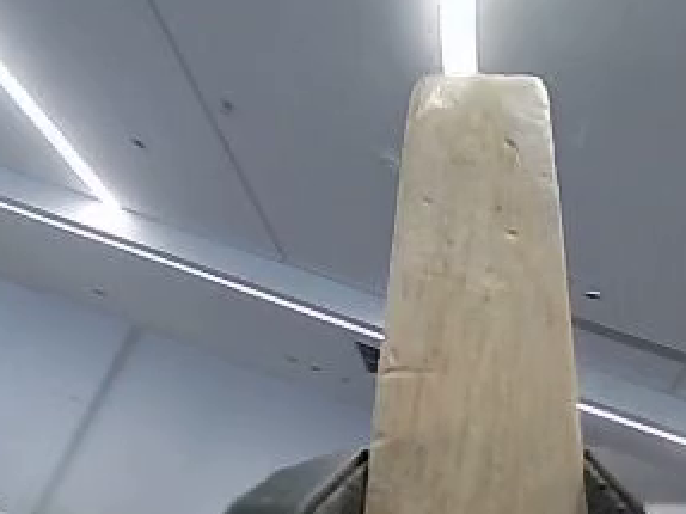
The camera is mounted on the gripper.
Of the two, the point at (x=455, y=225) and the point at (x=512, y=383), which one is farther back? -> point at (x=455, y=225)
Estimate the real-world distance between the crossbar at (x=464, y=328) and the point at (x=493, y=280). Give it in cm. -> 1.0
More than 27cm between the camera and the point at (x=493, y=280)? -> No
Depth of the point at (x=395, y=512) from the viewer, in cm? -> 8.8
